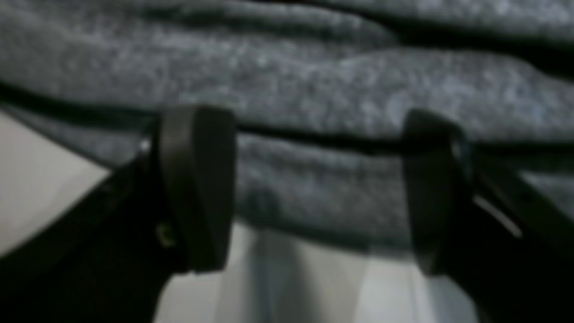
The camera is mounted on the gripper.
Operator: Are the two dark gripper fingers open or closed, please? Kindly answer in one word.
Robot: Open
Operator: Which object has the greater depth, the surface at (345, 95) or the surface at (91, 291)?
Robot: The surface at (345, 95)
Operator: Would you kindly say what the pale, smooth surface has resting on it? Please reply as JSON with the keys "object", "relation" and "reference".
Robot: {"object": "grey fabric", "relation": "on", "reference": "pale surface"}
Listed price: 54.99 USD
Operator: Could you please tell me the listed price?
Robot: 54.99 USD
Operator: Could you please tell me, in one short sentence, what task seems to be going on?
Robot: The gripper seems to be handling or about to grasp a piece of cloth.
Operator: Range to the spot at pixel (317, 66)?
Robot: 12 cm
